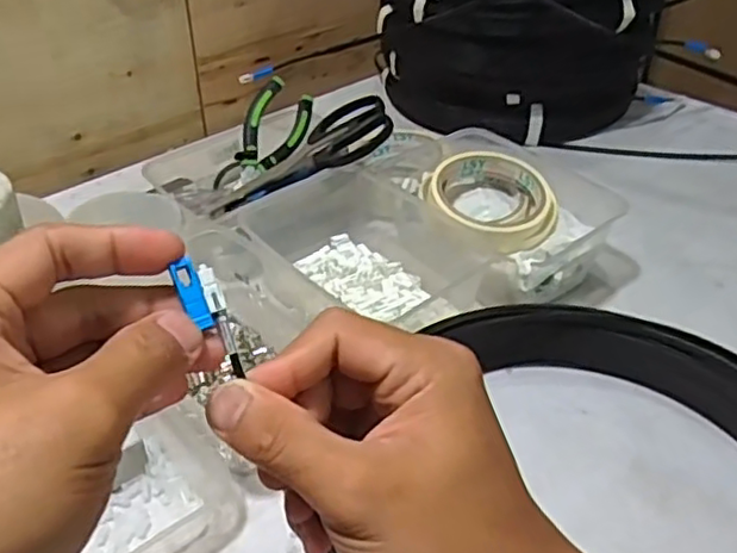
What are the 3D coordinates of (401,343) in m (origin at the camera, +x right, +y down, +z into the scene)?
(0.011, 0.023, 0.259)

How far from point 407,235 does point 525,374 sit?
16.4 cm

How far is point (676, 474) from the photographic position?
0.452 metres

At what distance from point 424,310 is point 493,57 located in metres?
0.305

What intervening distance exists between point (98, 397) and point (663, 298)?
49.5cm

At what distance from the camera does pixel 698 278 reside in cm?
60.8

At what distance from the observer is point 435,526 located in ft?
0.757

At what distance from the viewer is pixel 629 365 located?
19.52 inches

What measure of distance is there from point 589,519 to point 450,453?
0.229 metres

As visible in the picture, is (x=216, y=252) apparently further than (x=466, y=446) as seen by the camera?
Yes

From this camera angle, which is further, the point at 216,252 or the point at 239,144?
the point at 239,144

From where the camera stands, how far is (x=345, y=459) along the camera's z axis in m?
0.236

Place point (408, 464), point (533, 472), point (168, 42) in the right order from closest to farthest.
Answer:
point (408, 464)
point (533, 472)
point (168, 42)

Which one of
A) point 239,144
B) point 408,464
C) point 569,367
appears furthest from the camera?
point 239,144

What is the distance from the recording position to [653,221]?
65.5 cm

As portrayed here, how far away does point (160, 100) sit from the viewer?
89.1cm

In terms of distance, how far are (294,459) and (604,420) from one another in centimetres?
31.0

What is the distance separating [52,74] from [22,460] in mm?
708

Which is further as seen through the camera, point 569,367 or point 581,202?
point 581,202

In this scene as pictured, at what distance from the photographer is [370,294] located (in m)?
0.572

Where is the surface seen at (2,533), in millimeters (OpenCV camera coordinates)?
(-86, 61, 172)

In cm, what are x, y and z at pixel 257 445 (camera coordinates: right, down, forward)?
(-3.6, 5.4, 24.0)

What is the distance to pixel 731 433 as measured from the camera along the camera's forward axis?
0.473 meters
